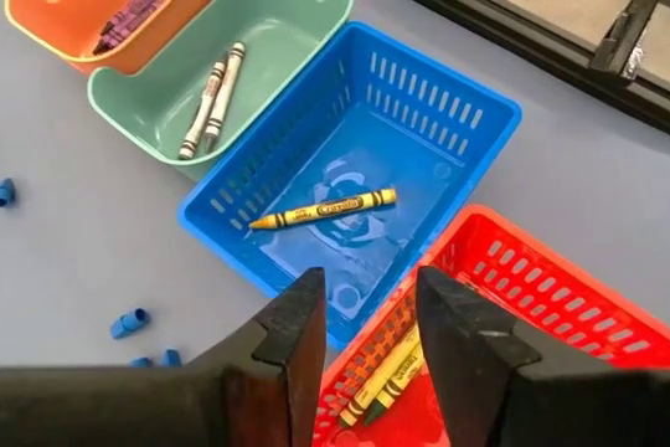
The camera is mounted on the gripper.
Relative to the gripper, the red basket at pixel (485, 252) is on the right.
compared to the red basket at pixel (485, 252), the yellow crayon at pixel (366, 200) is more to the left in this shot.
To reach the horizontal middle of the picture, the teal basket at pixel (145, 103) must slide right.
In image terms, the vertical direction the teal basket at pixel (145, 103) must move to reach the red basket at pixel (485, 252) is down.
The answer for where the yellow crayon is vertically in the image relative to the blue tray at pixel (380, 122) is down.
